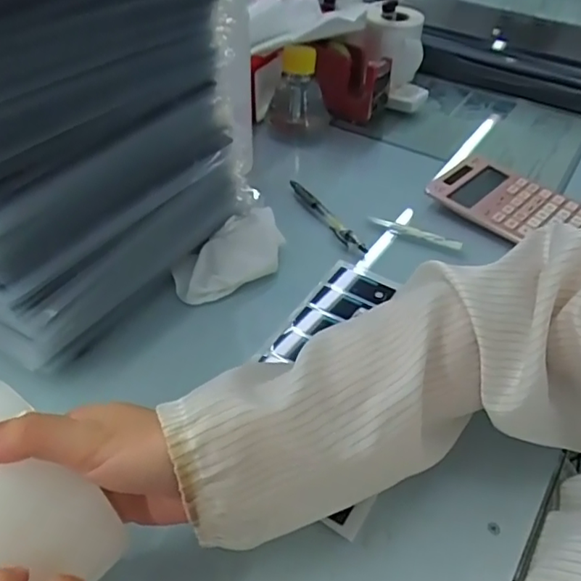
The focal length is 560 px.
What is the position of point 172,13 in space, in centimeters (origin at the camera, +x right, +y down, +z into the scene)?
(-9.7, -22.9, 46.5)

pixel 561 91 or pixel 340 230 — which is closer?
pixel 340 230

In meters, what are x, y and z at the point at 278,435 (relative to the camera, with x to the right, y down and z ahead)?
(-0.006, 0.072, 0.279)

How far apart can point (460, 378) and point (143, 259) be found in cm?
30.1

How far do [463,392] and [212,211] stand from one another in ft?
1.020

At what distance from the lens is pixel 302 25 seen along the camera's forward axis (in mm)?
810

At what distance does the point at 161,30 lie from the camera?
470 millimetres

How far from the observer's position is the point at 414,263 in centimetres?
58.3

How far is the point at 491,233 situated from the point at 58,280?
418 mm

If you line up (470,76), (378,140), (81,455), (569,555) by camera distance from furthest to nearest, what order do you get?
1. (470,76)
2. (378,140)
3. (569,555)
4. (81,455)

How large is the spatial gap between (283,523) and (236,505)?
4.0cm

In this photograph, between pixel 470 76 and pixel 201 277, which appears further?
pixel 470 76

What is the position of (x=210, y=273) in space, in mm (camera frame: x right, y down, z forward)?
(-75, -16, 526)

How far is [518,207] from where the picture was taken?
23.39 inches

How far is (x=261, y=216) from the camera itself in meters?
0.569

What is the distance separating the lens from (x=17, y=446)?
257mm

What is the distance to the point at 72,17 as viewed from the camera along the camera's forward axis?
0.424 m

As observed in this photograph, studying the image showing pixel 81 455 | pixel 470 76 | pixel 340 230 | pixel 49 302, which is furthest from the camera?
pixel 470 76

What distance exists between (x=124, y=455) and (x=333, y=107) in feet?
1.999

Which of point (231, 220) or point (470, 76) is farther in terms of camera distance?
point (470, 76)

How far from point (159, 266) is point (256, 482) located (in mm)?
287

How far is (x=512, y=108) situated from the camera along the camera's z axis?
0.800 m

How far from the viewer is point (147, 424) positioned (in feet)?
0.905
